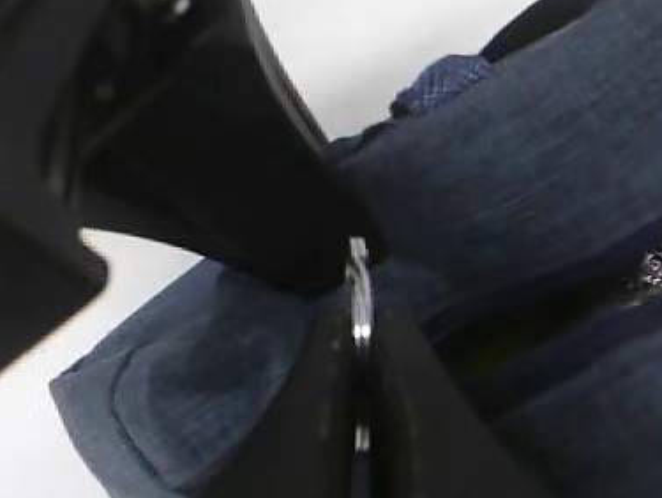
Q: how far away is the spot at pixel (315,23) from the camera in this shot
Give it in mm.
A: approximately 437 mm
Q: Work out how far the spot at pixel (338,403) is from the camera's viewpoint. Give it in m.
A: approximately 0.094 m
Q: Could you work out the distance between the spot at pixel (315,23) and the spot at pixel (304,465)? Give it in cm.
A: approximately 38.0 cm
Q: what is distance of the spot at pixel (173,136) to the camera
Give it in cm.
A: approximately 13.6 cm
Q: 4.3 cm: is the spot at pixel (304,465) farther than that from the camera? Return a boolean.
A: true
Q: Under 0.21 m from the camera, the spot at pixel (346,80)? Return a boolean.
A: false
